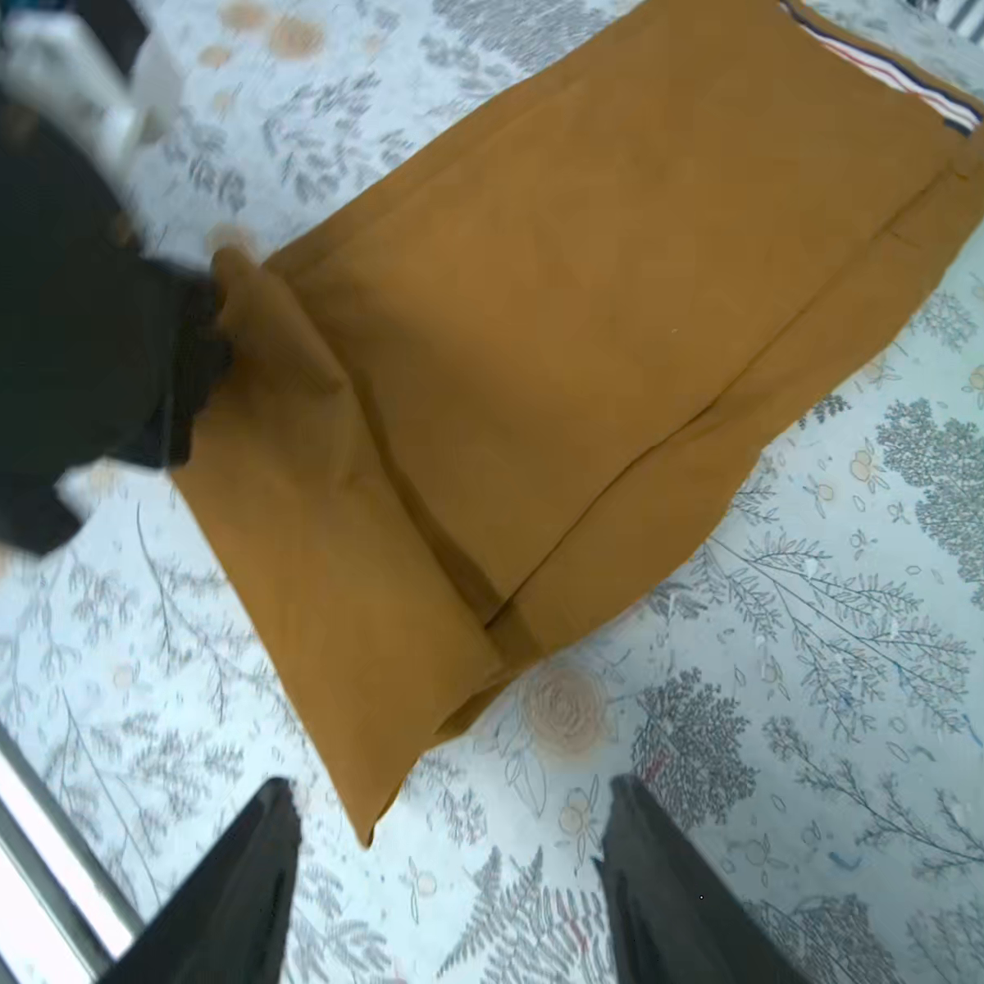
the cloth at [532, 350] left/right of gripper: Right.
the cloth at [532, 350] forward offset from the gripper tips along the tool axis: 22.8 centimetres.
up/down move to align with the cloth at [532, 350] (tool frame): 2.0 centimetres up.
